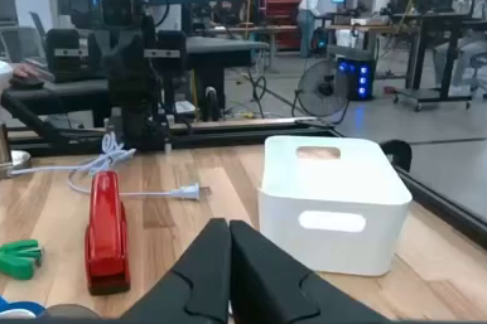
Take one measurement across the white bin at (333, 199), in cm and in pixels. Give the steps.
Actual size ≈ 13.1 cm
Edge pixels: (258, 196), (407, 211)
Apparent size = √((407 - 258)² + (211 - 196)²) = 150 px
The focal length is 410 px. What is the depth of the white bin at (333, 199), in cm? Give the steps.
Depth = focal length · actual size / apparent size = 410 · 13.1 / 150 = 35.8 cm
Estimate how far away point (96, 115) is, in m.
1.072
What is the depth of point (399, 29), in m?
4.190
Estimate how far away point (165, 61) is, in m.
0.578
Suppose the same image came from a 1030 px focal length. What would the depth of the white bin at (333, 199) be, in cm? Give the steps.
Depth = focal length · actual size / apparent size = 1030 · 13.1 / 150 = 90.0 cm
